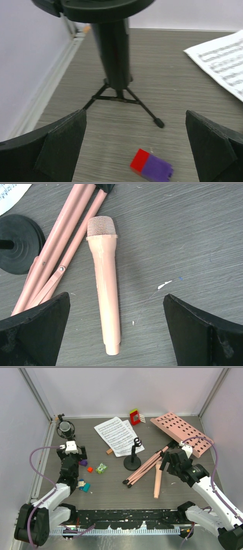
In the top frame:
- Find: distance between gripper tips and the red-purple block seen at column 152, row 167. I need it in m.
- Approx. 0.137m
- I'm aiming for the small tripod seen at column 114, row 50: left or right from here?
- Left
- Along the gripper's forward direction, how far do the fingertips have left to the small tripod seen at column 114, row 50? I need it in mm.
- Approx. 65mm
